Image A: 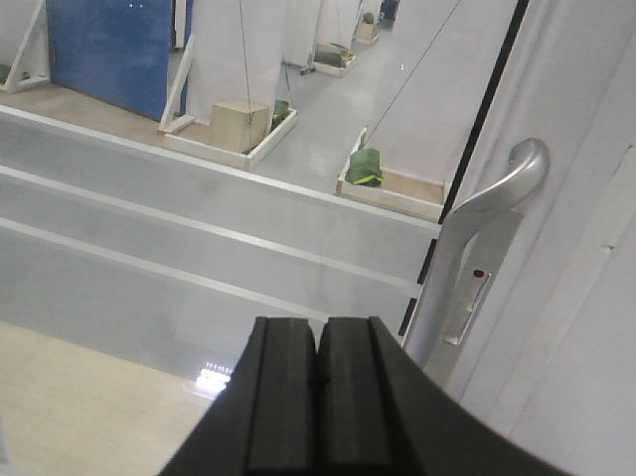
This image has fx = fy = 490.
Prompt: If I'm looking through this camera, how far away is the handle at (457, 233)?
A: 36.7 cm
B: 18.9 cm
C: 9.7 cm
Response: A: 36.7 cm

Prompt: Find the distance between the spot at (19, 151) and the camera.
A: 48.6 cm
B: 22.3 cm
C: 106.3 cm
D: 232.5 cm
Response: A: 48.6 cm

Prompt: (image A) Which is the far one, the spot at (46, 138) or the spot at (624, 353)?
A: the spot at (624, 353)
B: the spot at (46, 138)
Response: B: the spot at (46, 138)

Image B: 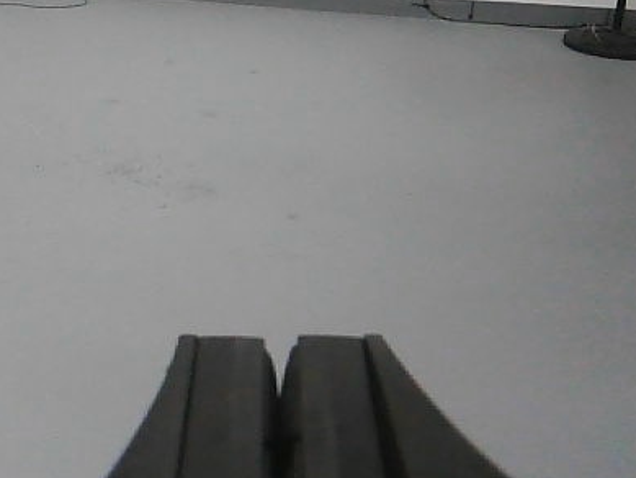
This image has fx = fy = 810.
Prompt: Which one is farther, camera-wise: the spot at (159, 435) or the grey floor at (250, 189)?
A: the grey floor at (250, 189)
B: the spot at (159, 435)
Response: A: the grey floor at (250, 189)

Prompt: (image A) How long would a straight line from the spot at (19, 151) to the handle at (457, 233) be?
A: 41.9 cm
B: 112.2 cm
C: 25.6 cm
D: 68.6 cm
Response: A: 41.9 cm

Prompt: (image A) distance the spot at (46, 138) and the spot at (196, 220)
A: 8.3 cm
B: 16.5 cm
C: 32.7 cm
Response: B: 16.5 cm

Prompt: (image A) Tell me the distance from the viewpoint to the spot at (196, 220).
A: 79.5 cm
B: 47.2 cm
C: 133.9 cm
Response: B: 47.2 cm

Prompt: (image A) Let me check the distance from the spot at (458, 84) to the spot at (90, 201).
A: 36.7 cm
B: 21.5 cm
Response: A: 36.7 cm

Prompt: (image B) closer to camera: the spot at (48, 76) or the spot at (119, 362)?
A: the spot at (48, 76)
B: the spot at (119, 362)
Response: B: the spot at (119, 362)

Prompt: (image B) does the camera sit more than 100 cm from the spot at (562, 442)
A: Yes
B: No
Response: A: Yes

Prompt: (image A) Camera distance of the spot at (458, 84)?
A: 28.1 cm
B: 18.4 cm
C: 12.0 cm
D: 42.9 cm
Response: D: 42.9 cm

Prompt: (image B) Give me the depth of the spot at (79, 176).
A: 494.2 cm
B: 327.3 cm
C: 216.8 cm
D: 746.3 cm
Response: C: 216.8 cm

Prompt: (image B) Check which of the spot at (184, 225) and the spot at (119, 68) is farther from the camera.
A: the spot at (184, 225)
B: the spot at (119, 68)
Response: B: the spot at (119, 68)

